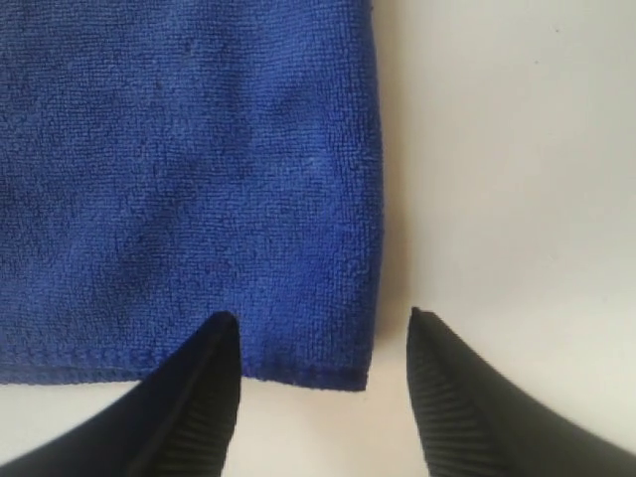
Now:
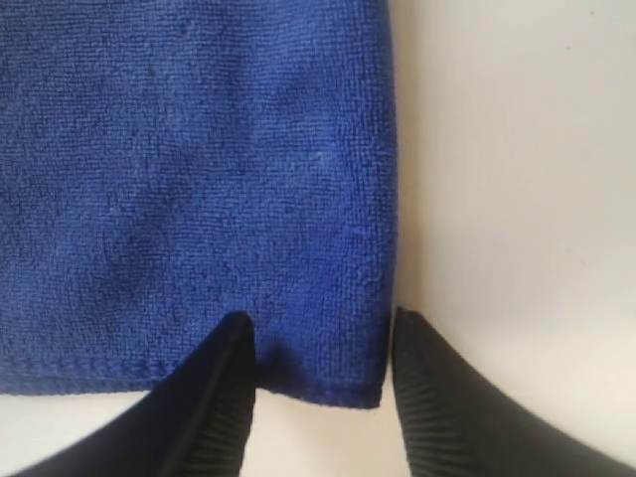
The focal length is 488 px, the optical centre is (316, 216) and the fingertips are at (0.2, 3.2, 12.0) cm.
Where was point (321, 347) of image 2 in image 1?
[314, 334]
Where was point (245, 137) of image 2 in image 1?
[244, 145]
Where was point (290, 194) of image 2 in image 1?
[285, 196]
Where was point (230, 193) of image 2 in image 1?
[230, 195]
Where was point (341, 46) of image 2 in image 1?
[329, 62]
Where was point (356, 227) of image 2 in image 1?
[345, 225]
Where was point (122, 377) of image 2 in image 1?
[129, 366]
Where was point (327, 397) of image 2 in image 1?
[319, 381]
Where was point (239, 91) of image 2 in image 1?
[239, 103]
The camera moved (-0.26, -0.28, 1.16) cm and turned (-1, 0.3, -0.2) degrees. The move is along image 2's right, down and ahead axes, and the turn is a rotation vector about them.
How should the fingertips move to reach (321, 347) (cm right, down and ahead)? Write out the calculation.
Match in image 1: (314, 334)
Lens distortion: small
Corrected for the turn = (314, 334) rotated by (1, -0.3, 0.2) degrees = (311, 325)
Parallax in y = 325 − 347 = -22 px
Pixels from centre = 325 − 216 = 109 px
Depth = (focal length × move down − pixels from centre × move ahead) / parallax = (488 × (-0.28) − 109 × 1.16) / (-22) = (-136.64 − 126.44) / (-22) = -263.08 / (-22) = 12.0 cm
Right of the camera = (x − centre x) × depth / focal length = (321 − 316) × 12.0 / 488 = 0.1 cm
Down from the camera = (y − centre y) × depth / focal length = (347 − 216) × 12.0 / 488 = 3.2 cm
From the fingertips = (right, down, depth) − fingertips = (0.1, 3.2, 12.0) − (0.2, 3.2, 12.0) = (-0.1, 0.0, 0.0) cm
Between the fingers? yes
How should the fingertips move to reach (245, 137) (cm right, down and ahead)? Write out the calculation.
Match in image 1: (244, 145)
Lens distortion: small
Corrected for the turn = (244, 145) rotated by (1, -0.3, 0.2) degrees = (241, 136)
Parallax in x = 241 − 245 = -4 px, too small to triangulate
Estimated depth ≈ 12.7 cm
Right of the camera = (x − centre x) × depth / focal length = (245 − 316) × 12.7 / 488 = -1.8 cm
Down from the camera = (y − centre y) × depth / focal length = (137 − 216) × 12.7 / 488 = -2.1 cm
From the fingertips = (right, down, depth) − fingertips = (-1.8, -2.1, 12.7) − (0.2, 3.2, 12.0) = (-2.0, -5.3, 0.7) cm
Between the fingers? no
